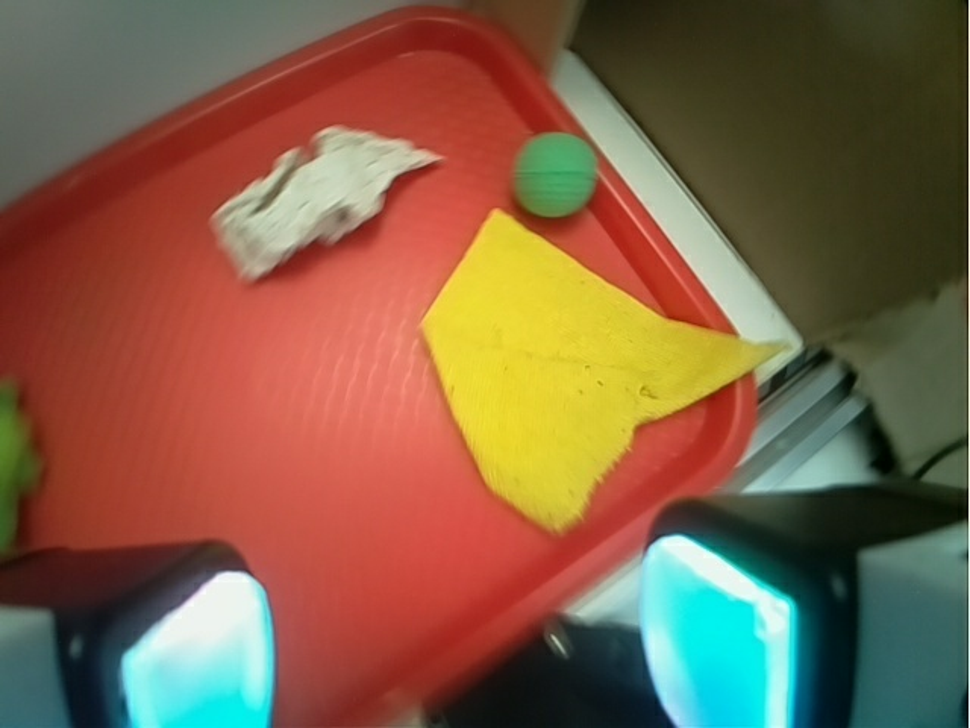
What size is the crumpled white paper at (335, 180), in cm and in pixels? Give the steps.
True size: about 10.9 cm
Edges: (227, 252), (399, 138)
Size in the image = sqrt((399 - 227)^2 + (252 - 138)^2) = 206 px
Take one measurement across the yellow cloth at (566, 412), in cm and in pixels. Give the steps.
True size: about 12.3 cm
Edges: (520, 511), (623, 292)
Size in the image = sqrt((623 - 520)^2 + (511 - 292)^2) = 242 px
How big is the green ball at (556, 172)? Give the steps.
True size: about 4.0 cm
Edges: (556, 134), (556, 217)
Size in the image = 217 - 134 = 83 px
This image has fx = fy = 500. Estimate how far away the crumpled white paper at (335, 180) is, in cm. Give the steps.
Distance from the camera = focal length * true size / size in the image = 500 * 10.9 / 206 = 26.5 cm
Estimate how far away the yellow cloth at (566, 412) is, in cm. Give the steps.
Distance from the camera = focal length * true size / size in the image = 500 * 12.3 / 242 = 25.4 cm
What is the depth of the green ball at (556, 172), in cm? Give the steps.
Distance from the camera = focal length * true size / size in the image = 500 * 4.0 / 83 = 24.1 cm
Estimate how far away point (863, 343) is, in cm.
24.1
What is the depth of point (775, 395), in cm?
25.8
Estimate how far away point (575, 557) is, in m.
0.226
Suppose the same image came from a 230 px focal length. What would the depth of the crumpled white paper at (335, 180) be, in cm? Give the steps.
Distance from the camera = focal length * true size / size in the image = 230 * 10.9 / 206 = 12.2 cm
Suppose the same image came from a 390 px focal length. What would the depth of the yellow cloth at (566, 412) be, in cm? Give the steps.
Distance from the camera = focal length * true size / size in the image = 390 * 12.3 / 242 = 19.8 cm
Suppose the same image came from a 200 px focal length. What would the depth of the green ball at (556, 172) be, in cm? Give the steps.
Distance from the camera = focal length * true size / size in the image = 200 * 4.0 / 83 = 9.6 cm
